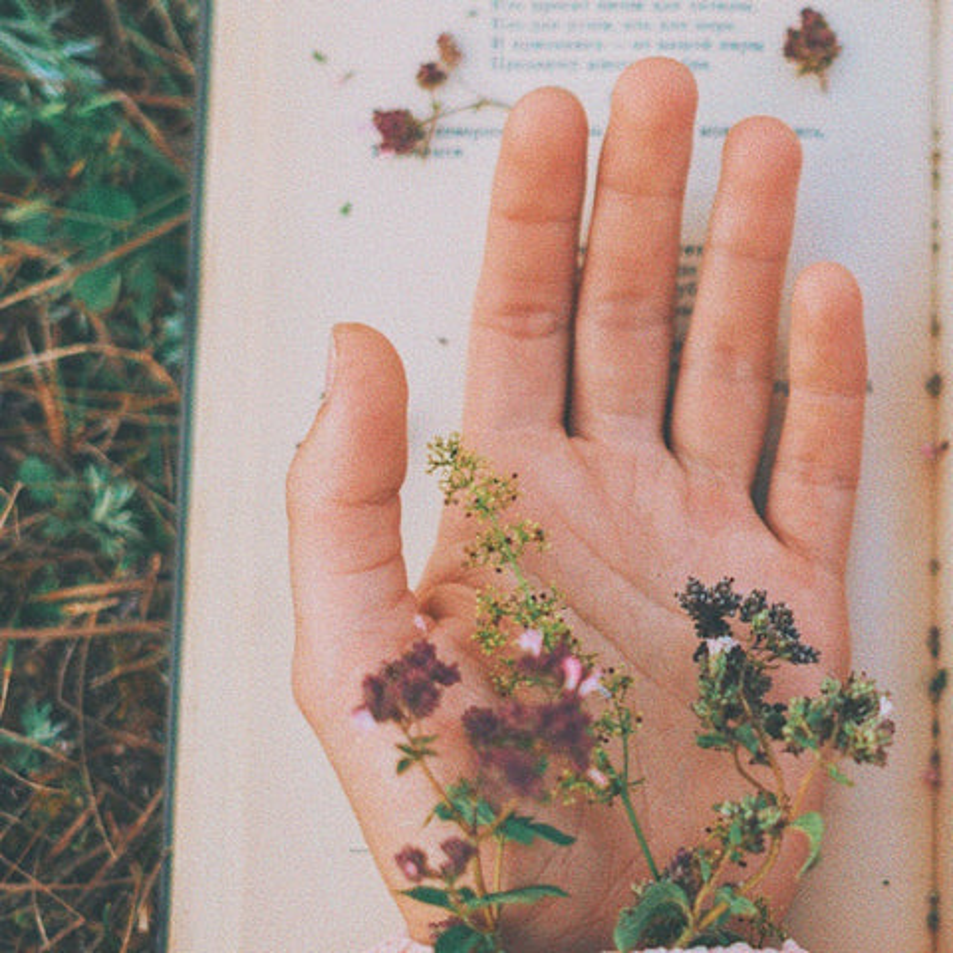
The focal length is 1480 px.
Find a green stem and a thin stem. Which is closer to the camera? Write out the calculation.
Green stem: at (632, 809), depth ≈ 28.6 cm
Thin stem: at (463, 826), depth ≈ 25.6 cm
Comparison: 25.6 < 28.6
Answer: thin stem
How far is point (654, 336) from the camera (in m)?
0.344
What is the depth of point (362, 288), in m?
0.363
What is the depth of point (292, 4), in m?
0.368
